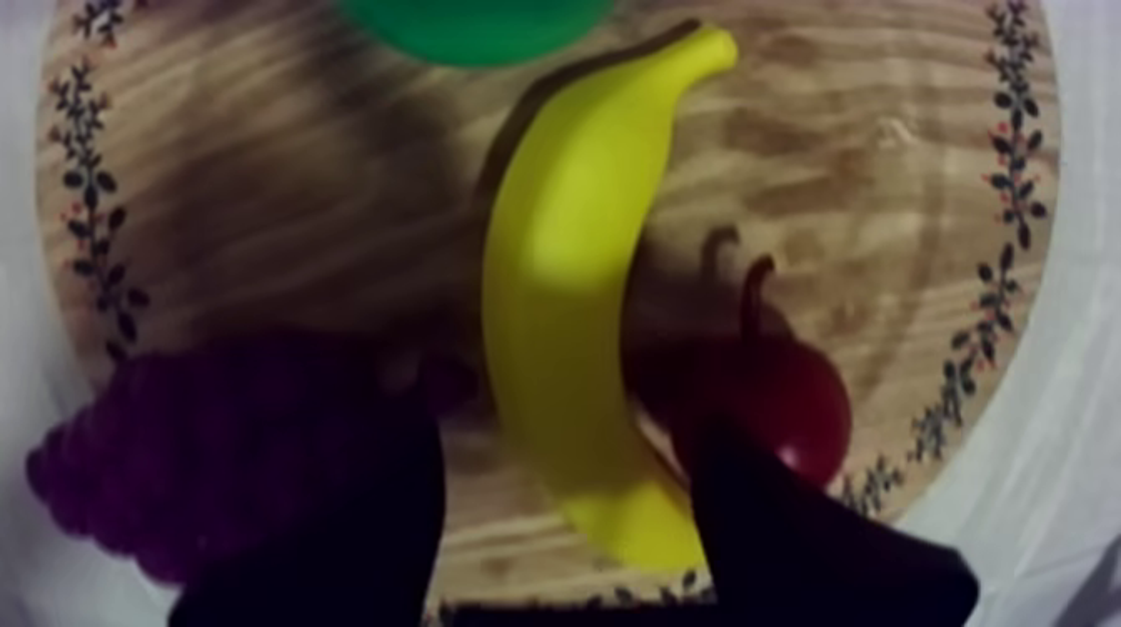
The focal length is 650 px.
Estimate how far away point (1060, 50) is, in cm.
16.4
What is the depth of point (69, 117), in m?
0.137
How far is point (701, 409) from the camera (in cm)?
16.0
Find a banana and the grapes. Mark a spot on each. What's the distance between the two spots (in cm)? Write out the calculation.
Banana: at (568, 319), depth ≈ 14.3 cm
Grapes: at (184, 451), depth ≈ 12.9 cm
Offset in the image plane ≈ 9.4 cm
Depth offset = 14.3 − 12.9 = 1.4 cm
Distance = √(offset in the image plane² + depth offset²) = √(9.4² + 1.4²) = 9.5 cm
